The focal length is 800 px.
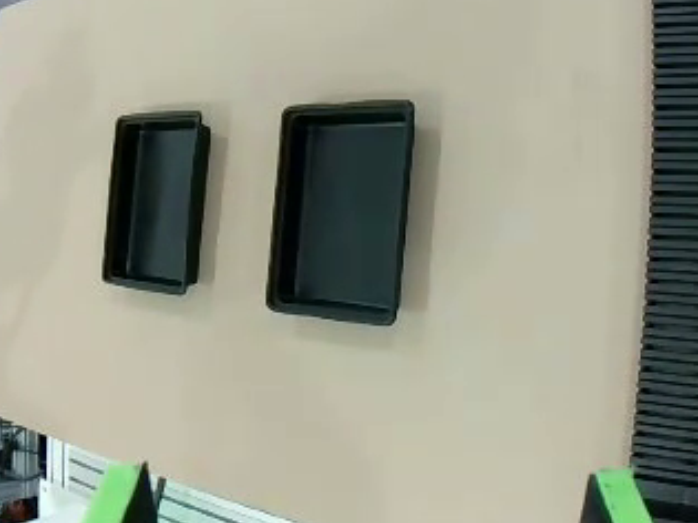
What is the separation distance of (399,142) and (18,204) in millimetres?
597

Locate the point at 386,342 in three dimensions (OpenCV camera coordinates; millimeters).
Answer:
(33, 71, 691)

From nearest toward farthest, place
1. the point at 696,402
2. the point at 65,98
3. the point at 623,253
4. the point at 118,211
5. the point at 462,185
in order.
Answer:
the point at 696,402 < the point at 623,253 < the point at 462,185 < the point at 118,211 < the point at 65,98

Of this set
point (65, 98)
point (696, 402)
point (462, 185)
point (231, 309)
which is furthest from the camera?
point (65, 98)

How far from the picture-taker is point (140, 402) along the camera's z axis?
0.86 m

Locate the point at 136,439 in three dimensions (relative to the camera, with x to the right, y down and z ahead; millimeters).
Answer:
(-243, 203, 868)

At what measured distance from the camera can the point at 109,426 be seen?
0.90 metres

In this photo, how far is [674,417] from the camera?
52.7 cm

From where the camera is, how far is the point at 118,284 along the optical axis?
2.800 feet

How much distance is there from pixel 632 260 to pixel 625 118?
0.11m

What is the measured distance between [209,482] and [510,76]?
1.656ft

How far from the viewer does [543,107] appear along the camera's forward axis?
2.027ft

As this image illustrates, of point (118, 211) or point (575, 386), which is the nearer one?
point (575, 386)

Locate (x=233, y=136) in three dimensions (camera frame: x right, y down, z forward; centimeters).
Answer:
(-11.8, -12.9, 80.1)

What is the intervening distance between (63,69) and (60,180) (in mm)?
150

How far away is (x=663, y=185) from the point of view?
0.54m

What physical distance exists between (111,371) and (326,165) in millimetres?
375

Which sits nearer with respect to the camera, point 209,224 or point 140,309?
point 209,224

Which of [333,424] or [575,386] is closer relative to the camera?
[575,386]

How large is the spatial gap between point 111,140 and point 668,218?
64.5cm

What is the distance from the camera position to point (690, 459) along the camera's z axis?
518 mm

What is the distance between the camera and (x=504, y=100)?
637 millimetres

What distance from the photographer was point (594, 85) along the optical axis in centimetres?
59.4
